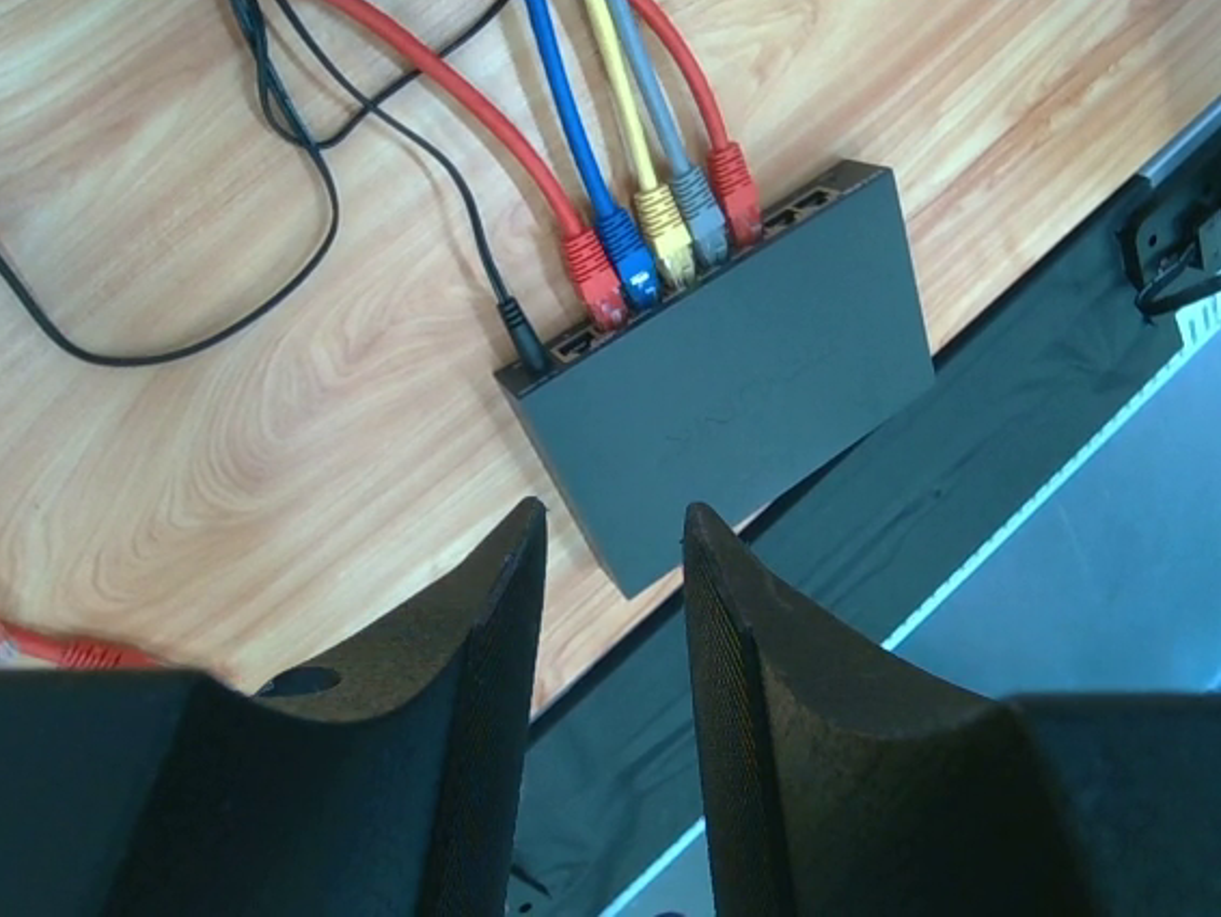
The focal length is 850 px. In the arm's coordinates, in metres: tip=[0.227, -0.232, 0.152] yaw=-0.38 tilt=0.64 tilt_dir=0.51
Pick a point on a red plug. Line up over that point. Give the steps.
Red plug: pixel (730, 178)
Going straight down, the gripper lands at: (423, 317)
Offset right in the image ≈ 0.103 m
Offset up in the image ≈ 0.041 m
Image right, in the arm's axes = (cos(yaw), sin(yaw)) = (cos(-0.38), sin(-0.38)) = (0.929, -0.371)
Image up, in the arm's axes = (-sin(yaw), cos(yaw)) = (0.371, 0.929)
Move = offset right × image right + offset up × image up = 0.103 × (0.929, -0.371) + 0.041 × (0.371, 0.929) = (0.111, 0.000) m
New position = tip + move = (0.227, -0.232) + (0.111, 0.000) = (0.338, -0.232) m
Distance to move = √(0.111² + 0.000²) = 0.111 m
Lined up before the move (within 0.02 m)? 0.111 ≥ 0.02, so no
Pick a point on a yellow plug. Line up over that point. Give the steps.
Yellow plug: pixel (659, 216)
Going straight down, the gripper lands at: (423, 317)
Offset right in the image ≈ 0.076 m
Offset up in the image ≈ 0.030 m
Image right, in the arm's axes = (cos(yaw), sin(yaw)) = (cos(-0.38), sin(-0.38)) = (0.929, -0.371)
Image up, in the arm's axes = (-sin(yaw), cos(yaw)) = (0.371, 0.929)
Move = offset right × image right + offset up × image up = 0.076 × (0.929, -0.371) + 0.030 × (0.371, 0.929) = (0.082, 0.000) m
New position = tip + move = (0.227, -0.232) + (0.082, 0.000) = (0.309, -0.232) m
Distance to move = √(0.082² + 0.000²) = 0.082 m
Lined up before the move (within 0.02 m)? 0.082 ≥ 0.02, so no
